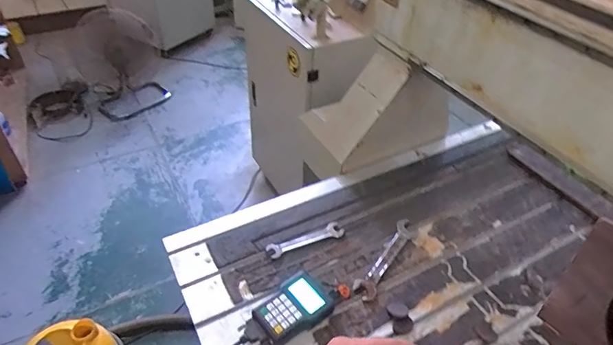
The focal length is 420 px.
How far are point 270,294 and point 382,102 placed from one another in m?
0.59

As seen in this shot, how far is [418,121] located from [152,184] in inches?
56.91

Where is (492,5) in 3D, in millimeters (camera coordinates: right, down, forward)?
(357, -321, 811)

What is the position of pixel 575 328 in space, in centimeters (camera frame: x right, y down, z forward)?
(10.7, 6.2, 16.9)

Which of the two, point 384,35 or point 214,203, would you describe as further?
point 214,203

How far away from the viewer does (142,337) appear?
5.292ft

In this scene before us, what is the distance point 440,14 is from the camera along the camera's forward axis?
37.32 inches

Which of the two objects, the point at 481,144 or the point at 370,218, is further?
the point at 481,144

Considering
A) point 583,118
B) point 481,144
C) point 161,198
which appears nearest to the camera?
point 583,118

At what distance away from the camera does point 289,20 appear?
1.56 meters

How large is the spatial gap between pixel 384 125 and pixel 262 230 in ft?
1.47

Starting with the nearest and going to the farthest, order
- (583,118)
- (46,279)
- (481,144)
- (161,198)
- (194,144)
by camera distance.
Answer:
(583,118) → (481,144) → (46,279) → (161,198) → (194,144)

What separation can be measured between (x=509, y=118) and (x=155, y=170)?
6.035 feet

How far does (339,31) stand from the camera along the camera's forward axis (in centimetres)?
150.8

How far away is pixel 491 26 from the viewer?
82.7 cm

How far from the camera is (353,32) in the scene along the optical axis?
4.958 feet

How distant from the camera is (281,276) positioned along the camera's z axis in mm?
936

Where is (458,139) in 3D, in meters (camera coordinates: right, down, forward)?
(0.479, -0.103, 1.328)

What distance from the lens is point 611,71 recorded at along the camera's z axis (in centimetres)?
64.9

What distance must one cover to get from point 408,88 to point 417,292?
20.93 inches

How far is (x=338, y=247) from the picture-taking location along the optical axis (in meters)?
1.00

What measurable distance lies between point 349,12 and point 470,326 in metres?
1.13

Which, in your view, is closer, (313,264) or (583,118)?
(583,118)
